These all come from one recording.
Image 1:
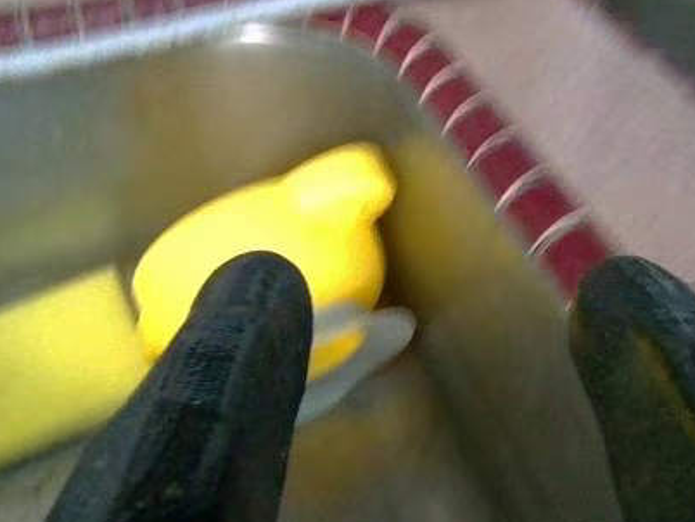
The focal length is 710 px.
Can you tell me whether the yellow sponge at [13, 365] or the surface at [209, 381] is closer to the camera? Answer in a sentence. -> It's the surface at [209, 381].
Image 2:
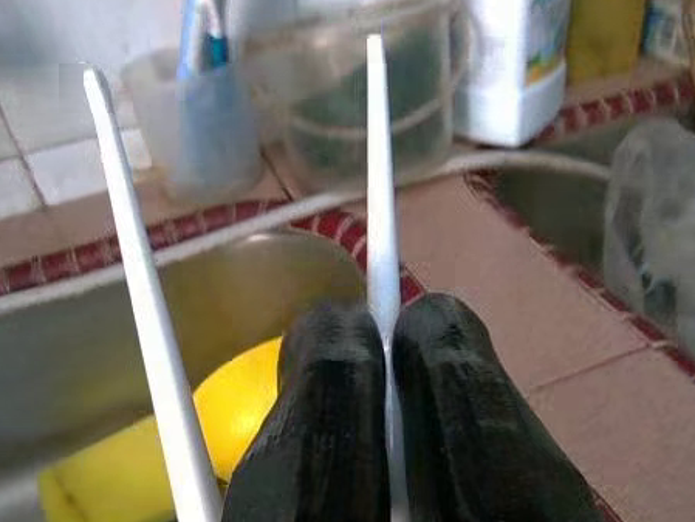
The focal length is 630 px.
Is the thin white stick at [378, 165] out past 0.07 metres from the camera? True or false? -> True.
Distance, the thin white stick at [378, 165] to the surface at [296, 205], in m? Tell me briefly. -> Just about 0.238 metres.
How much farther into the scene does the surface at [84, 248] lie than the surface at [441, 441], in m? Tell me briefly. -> 0.298 metres.
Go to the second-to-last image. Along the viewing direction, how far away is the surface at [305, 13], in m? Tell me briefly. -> 0.267 metres or so.
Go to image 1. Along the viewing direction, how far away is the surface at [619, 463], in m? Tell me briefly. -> Depth: 0.086 metres.
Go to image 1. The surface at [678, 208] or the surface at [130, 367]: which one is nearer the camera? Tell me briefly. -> Closer: the surface at [678, 208]
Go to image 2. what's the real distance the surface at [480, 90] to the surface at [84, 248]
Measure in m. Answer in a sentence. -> It comes to 0.258 metres.
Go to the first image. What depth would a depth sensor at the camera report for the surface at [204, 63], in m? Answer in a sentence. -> It's about 0.275 metres away.
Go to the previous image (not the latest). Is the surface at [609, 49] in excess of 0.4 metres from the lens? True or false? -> False.
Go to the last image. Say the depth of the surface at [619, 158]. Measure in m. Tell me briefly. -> 0.405 metres.
